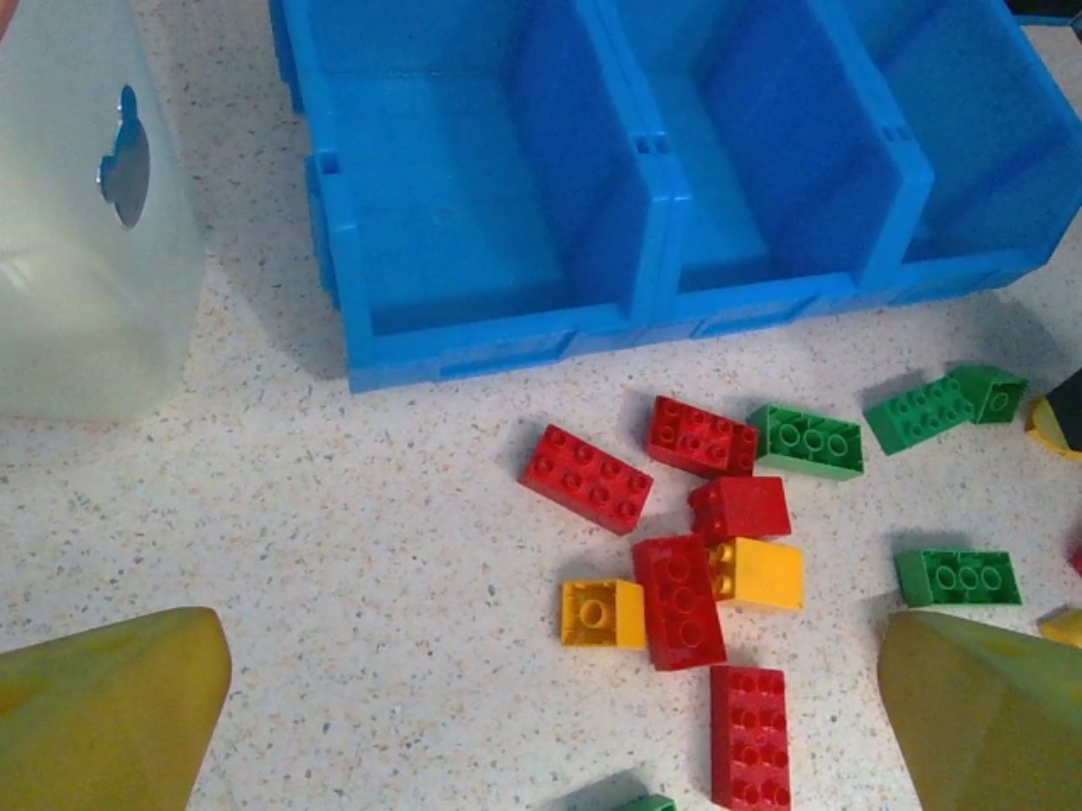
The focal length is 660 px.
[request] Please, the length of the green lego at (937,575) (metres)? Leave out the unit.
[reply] 0.069
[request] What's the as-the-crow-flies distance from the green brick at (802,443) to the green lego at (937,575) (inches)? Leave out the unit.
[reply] 4.3
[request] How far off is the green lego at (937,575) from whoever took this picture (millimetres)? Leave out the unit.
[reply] 378
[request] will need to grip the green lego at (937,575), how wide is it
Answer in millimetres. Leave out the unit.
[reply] 30
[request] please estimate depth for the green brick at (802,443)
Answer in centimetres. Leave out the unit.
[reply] 37.9
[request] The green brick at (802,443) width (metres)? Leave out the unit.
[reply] 0.035
